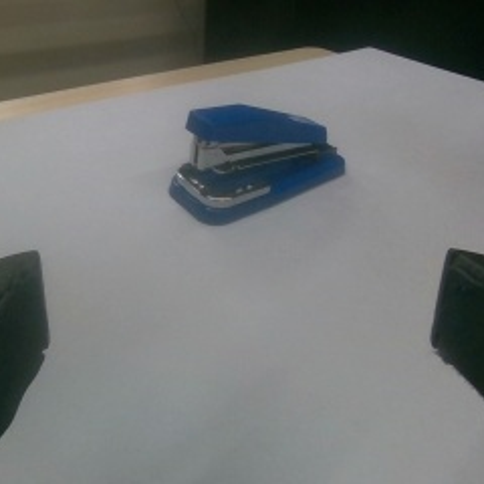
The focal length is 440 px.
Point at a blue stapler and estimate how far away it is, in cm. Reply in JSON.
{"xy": [263, 156], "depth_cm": 29.8}
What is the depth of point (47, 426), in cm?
17.1
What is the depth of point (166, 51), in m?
1.66
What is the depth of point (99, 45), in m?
1.51
